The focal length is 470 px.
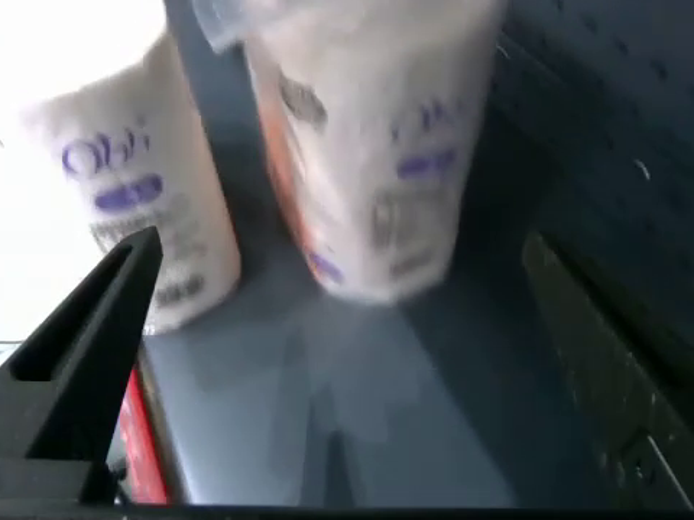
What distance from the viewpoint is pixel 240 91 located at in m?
0.397

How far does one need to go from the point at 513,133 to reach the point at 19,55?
303 millimetres

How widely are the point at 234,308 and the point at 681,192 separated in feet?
0.819

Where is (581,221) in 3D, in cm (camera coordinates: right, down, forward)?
(14.3, -2.4, 30.3)

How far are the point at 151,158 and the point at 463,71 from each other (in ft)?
0.386

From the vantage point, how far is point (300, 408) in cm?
23.7

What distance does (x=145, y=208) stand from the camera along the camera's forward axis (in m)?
0.178

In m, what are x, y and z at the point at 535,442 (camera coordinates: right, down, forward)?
(0.089, 0.087, 0.231)

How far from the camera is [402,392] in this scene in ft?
0.797

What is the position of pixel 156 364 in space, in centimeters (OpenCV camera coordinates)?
(-10.3, 5.7, 24.7)

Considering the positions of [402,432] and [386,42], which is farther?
[402,432]

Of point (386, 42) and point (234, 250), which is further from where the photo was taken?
point (234, 250)

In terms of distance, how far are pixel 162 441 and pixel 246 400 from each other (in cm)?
4.6

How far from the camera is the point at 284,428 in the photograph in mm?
231

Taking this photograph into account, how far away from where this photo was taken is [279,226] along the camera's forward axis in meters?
0.301

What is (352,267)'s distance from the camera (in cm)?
25.7

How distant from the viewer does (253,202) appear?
314 mm

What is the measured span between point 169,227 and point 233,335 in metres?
0.085

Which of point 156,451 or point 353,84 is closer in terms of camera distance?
point 353,84

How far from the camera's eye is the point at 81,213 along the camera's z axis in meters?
0.169

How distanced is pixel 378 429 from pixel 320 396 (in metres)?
0.033
